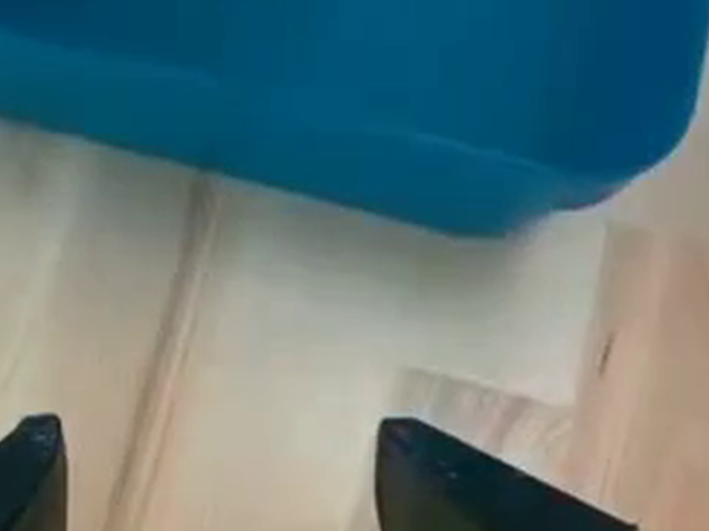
The distance from the camera to point x=260, y=13 is 25.8cm.
The camera sees point x=33, y=85 at a depth of 20.2cm.
The 3D distance between point x=693, y=413 and point x=658, y=56 comes to 8.7cm.
The estimated depth of point x=39, y=7 from the camera is 25.1cm.
Seen from the camera, point x=658, y=56 lies at a depth of 20.8cm.
